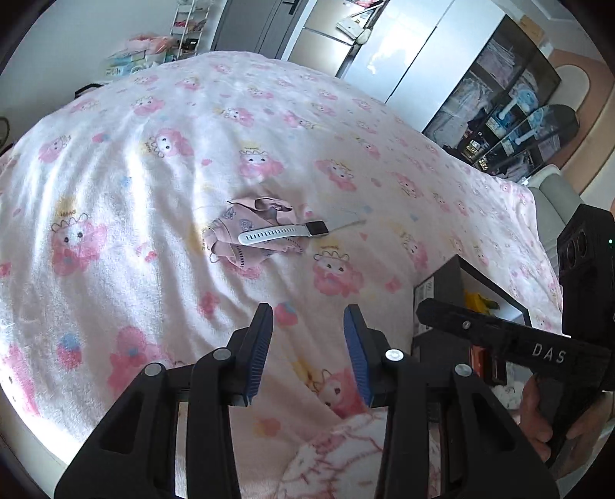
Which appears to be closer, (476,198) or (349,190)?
(349,190)

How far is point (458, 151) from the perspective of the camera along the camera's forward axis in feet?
5.379

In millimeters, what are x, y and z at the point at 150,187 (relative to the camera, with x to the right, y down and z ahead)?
(-198, -81, 248)

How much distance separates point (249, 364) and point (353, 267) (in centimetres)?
27.9

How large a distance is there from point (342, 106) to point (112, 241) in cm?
79.6

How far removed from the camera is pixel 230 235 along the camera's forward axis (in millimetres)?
255

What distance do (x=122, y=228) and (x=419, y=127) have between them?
2.071 meters

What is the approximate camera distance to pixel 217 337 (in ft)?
0.690

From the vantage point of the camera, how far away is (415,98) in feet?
4.705

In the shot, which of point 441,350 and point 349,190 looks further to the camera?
point 349,190

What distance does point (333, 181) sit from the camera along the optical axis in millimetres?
425

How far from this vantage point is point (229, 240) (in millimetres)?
255

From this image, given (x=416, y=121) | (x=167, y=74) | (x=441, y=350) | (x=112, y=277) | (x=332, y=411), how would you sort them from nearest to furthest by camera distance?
(x=112, y=277), (x=332, y=411), (x=441, y=350), (x=167, y=74), (x=416, y=121)

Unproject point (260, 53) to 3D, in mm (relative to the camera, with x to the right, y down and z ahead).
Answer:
(-468, -2021, 1750)

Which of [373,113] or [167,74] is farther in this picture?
[373,113]

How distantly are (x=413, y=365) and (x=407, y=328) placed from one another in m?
0.291

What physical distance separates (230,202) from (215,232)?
5.2 centimetres

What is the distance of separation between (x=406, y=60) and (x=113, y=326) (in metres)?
2.065

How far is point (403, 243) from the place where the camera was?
0.416 metres

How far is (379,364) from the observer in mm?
74

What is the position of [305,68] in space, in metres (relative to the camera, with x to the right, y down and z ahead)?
(-0.004, -0.896, 0.904)

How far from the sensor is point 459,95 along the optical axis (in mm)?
1288

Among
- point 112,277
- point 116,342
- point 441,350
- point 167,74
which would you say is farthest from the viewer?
point 167,74
